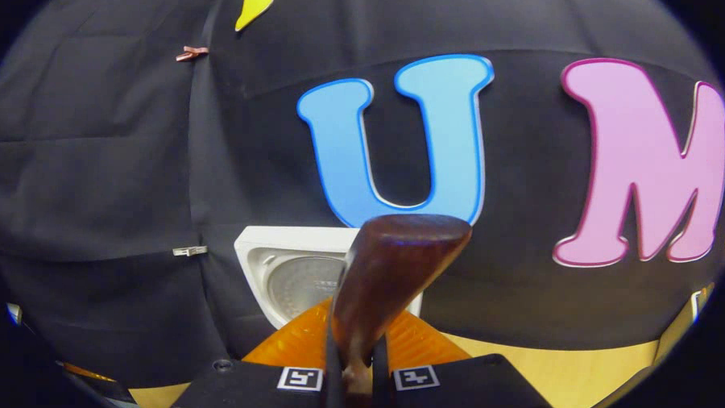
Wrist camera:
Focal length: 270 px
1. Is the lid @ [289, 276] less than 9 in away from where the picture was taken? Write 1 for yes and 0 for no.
0
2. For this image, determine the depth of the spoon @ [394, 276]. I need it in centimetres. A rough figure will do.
7 cm.
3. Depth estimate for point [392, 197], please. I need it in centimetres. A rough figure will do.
That's 41 cm.
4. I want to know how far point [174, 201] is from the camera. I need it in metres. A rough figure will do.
About 0.60 m from the camera.
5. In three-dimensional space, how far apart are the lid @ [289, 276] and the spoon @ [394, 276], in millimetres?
The distance is about 272 mm.
